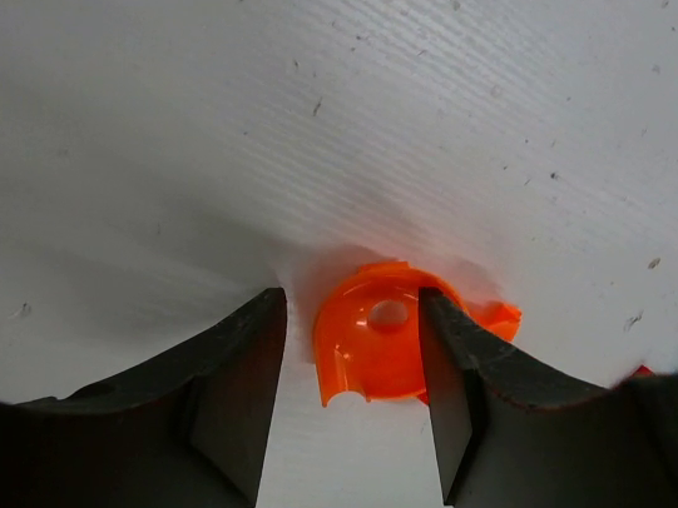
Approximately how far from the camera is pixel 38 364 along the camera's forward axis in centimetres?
14.2

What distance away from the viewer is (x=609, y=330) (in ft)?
0.658

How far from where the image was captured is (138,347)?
0.483 feet

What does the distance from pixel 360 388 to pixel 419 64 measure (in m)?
0.104

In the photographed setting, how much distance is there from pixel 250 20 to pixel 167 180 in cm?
4.6

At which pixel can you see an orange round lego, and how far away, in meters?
(376,350), 0.165 meters

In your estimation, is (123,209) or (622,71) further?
(622,71)

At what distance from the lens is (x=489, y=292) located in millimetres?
174

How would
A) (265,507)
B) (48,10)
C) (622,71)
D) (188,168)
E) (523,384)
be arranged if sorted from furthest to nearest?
(265,507) → (622,71) → (188,168) → (48,10) → (523,384)

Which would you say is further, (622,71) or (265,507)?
(265,507)

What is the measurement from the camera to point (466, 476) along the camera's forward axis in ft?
0.260

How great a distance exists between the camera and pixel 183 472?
0.072 metres

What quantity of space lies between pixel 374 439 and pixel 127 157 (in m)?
0.133

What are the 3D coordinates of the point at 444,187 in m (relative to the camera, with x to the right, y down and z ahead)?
(0.033, -0.021, 0.152)

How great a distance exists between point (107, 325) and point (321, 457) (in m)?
0.092

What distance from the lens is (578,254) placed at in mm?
178

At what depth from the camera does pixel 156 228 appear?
134 millimetres

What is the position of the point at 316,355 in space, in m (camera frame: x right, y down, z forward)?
(-0.007, 0.033, 0.162)
